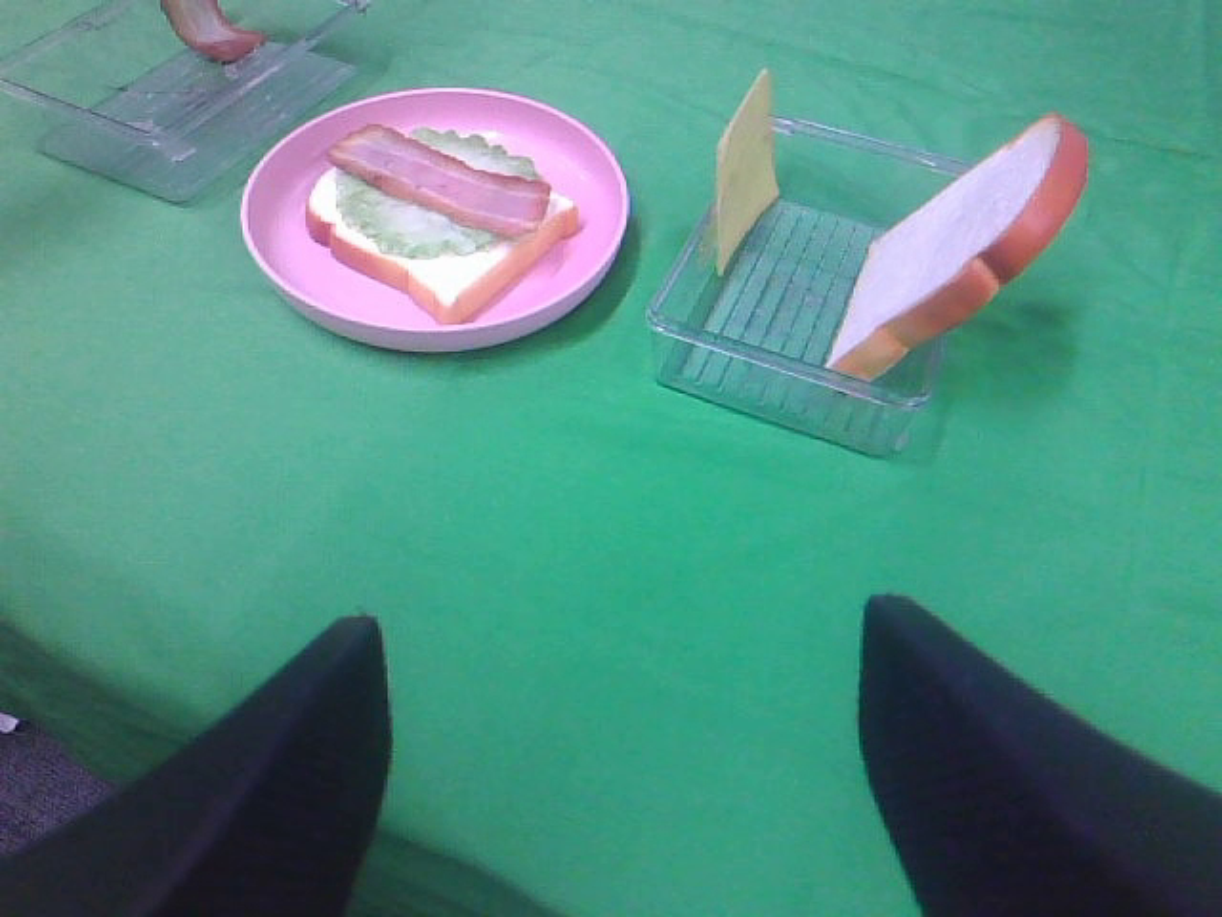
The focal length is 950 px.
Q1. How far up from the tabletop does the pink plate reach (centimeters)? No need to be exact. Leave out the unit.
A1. 3

